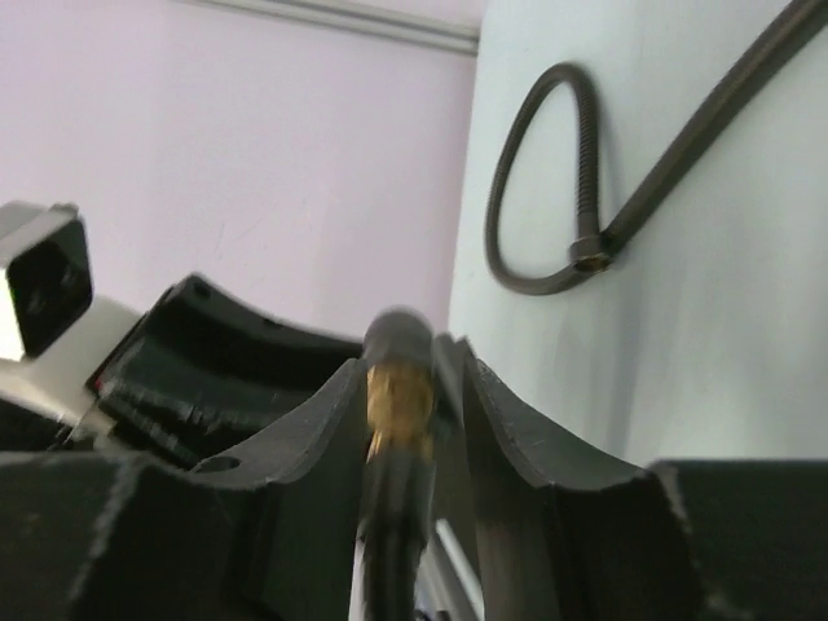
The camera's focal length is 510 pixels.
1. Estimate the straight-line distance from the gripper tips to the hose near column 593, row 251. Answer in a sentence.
The Euclidean distance from the gripper fingertips to the hose near column 593, row 251 is 0.162m.
